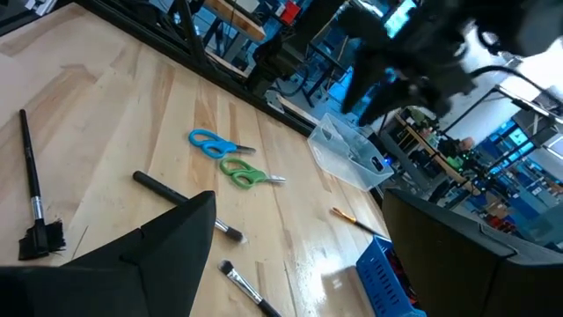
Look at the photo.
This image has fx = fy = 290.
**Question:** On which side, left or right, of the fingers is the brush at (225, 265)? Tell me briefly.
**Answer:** The answer is left.

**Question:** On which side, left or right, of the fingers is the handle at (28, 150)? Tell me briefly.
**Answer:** The answer is left.

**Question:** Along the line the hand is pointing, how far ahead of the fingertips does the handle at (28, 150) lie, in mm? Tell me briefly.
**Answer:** 128 mm forward.

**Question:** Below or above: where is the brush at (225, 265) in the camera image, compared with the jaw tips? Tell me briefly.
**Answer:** The brush at (225, 265) appears below the jaw tips in the camera image.

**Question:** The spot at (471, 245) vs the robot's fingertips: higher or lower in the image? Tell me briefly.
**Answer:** In the image, the spot at (471, 245) appears lower than the robot's fingertips.

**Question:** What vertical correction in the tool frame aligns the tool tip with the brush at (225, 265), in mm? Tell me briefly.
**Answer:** 143 mm down.

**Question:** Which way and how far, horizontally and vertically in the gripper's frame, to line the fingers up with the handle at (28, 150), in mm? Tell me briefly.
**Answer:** You'd move 222 mm left and 23 mm down.

